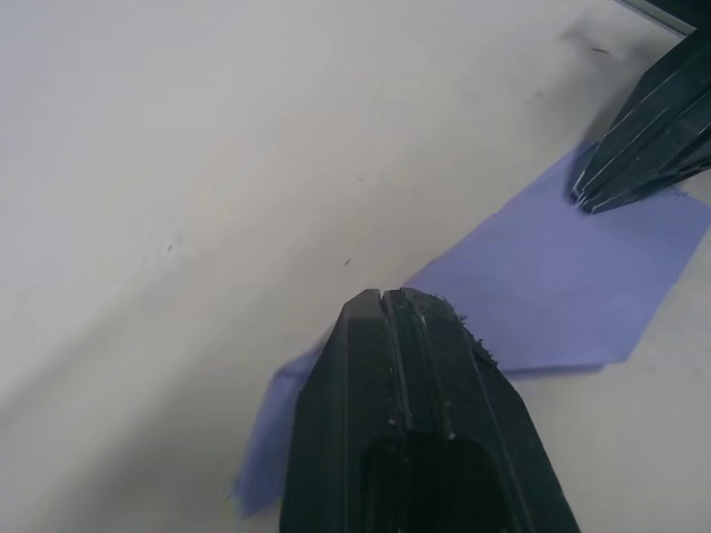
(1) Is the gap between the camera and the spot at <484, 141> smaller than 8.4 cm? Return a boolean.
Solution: false
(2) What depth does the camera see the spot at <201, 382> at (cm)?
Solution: 9.0 cm
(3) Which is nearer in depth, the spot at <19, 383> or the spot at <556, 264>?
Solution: the spot at <19, 383>
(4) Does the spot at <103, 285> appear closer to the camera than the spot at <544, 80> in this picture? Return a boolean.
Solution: true
